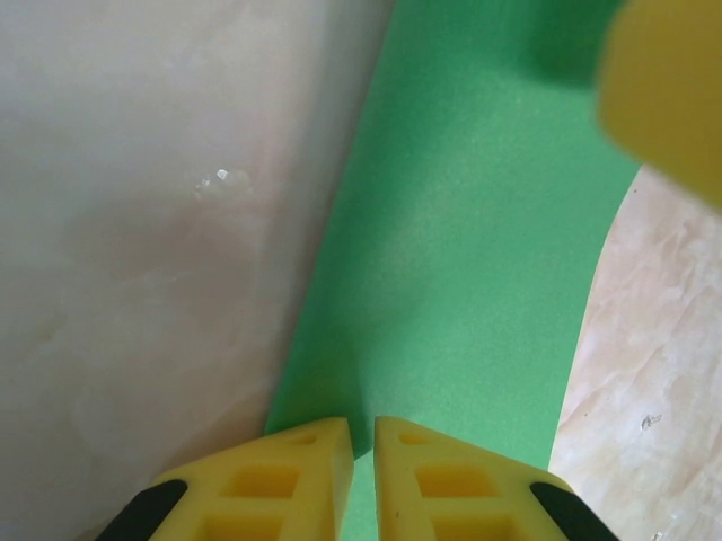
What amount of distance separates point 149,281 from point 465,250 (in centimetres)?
6.3

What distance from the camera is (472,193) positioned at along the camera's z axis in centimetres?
9.4

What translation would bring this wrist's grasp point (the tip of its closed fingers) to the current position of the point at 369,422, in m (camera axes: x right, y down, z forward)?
(0.003, -0.003, 0.001)

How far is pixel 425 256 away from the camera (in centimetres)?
9.2

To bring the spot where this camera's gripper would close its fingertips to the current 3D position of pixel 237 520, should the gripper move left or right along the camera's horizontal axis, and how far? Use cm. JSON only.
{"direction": "left", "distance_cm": 1.6}

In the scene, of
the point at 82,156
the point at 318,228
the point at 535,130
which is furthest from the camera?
the point at 535,130

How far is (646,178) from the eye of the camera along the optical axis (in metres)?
0.129

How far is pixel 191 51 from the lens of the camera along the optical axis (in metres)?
0.063

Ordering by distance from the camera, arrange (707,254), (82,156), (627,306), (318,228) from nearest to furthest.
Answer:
(82,156), (318,228), (627,306), (707,254)

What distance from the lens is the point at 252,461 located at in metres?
0.071

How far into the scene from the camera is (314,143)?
7.5 centimetres

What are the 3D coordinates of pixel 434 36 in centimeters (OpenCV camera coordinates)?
(1.5, -4.4, 8.2)

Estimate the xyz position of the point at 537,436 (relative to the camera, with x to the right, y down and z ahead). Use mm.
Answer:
(53, 47, 127)

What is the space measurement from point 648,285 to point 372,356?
10.6 centimetres

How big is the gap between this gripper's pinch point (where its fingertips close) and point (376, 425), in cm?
0.7

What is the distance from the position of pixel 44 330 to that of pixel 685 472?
0.806 feet

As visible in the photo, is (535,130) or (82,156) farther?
(535,130)

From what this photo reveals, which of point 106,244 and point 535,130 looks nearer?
point 106,244

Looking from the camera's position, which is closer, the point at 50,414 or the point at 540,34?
the point at 50,414

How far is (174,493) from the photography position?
0.061 metres

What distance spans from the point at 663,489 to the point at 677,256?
106 millimetres

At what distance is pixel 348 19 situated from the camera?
0.240 ft

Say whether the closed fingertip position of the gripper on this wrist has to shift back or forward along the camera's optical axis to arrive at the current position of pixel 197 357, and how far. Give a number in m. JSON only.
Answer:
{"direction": "back", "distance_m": 0.021}

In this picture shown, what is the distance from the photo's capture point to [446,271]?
9.5 cm

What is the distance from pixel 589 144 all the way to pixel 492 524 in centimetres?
9.2

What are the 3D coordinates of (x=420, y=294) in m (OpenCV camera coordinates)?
(0.014, 0.004, 0.093)
